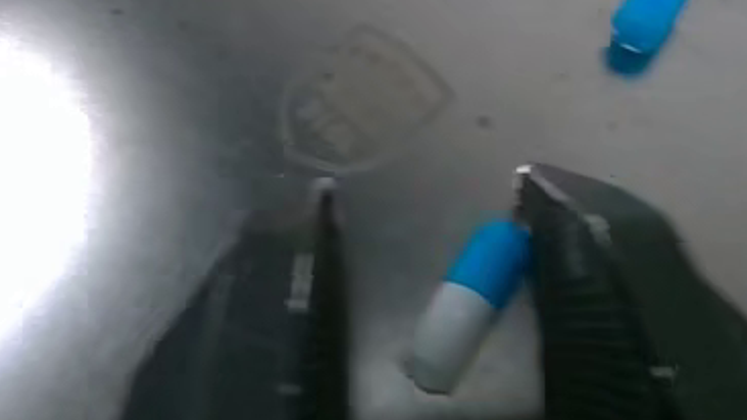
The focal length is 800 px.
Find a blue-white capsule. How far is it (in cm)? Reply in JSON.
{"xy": [486, 272], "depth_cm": 9.7}
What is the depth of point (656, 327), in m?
0.07
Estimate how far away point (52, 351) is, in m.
0.10
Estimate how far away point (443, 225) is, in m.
0.10
